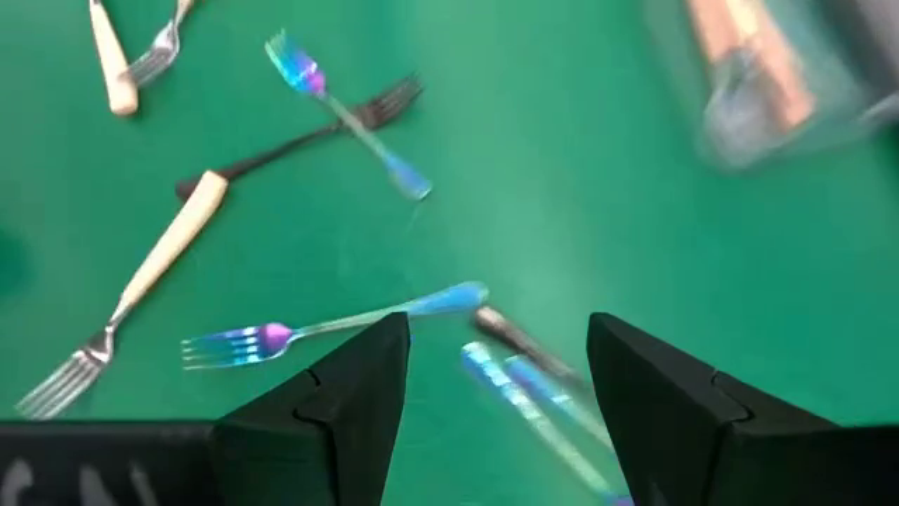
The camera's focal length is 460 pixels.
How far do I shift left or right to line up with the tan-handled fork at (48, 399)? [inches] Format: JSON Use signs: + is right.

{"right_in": -11.8}

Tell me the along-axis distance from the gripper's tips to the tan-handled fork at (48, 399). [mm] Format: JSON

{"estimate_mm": 167}

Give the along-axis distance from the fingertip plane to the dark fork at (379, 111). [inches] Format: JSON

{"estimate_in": 11.6}

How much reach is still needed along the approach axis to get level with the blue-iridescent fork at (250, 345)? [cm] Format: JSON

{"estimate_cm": 18.8}

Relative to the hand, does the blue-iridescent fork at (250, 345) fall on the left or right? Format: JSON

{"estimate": "left"}

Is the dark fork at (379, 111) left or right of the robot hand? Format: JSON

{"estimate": "left"}

